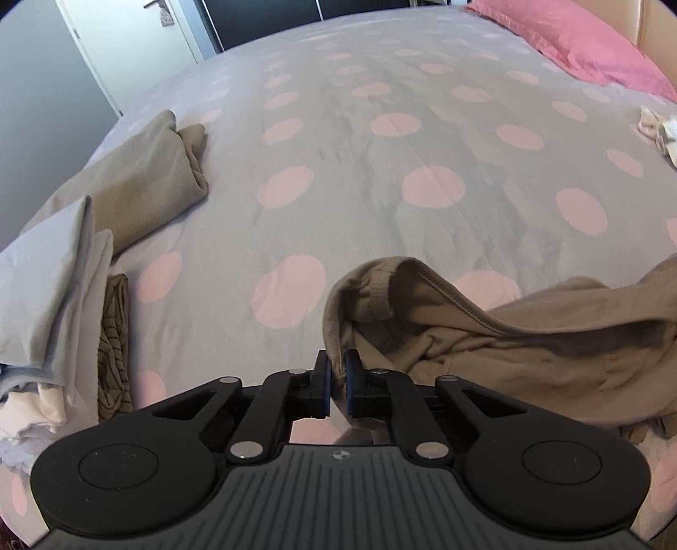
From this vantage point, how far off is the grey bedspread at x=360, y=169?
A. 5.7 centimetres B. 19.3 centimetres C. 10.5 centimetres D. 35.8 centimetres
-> D
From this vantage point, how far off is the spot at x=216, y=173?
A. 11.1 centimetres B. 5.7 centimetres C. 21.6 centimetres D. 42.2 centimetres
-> D
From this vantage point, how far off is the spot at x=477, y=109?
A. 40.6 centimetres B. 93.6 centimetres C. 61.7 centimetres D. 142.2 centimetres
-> A
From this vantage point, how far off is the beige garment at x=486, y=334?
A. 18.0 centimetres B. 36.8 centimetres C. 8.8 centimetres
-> A
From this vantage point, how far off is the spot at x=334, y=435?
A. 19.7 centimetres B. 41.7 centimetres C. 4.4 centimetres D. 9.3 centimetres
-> A
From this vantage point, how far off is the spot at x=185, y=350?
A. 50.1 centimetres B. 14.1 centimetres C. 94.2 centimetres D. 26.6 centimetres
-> D
